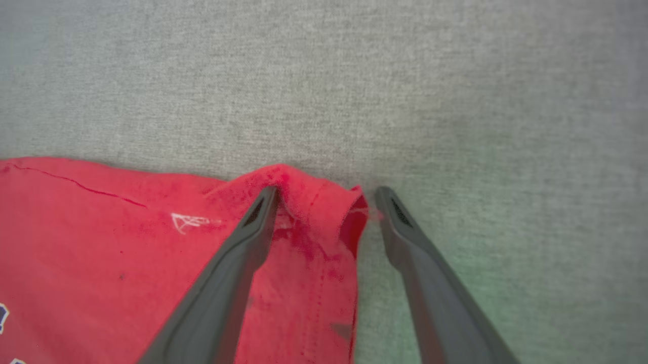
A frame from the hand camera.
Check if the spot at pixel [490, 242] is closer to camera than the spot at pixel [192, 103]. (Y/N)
Y

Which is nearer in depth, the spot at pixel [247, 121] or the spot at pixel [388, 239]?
the spot at pixel [388, 239]

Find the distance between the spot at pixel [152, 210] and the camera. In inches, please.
4.6 inches

